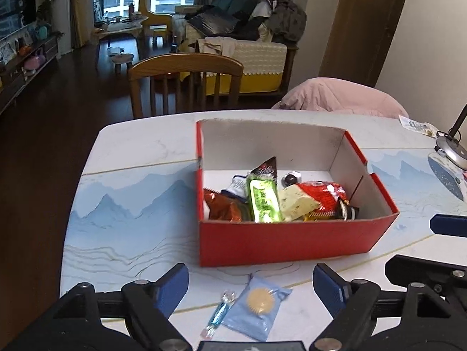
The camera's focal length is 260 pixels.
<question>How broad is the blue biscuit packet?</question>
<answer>54 millimetres wide.</answer>
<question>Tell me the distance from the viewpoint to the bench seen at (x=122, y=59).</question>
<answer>Approximately 2511 millimetres.</answer>
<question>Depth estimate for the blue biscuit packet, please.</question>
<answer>The depth is 322 millimetres.</answer>
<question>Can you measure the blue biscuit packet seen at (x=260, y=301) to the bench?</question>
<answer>I'd say 3246 millimetres.</answer>
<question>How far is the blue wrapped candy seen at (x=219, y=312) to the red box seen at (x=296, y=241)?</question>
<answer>That's roughly 135 millimetres.</answer>
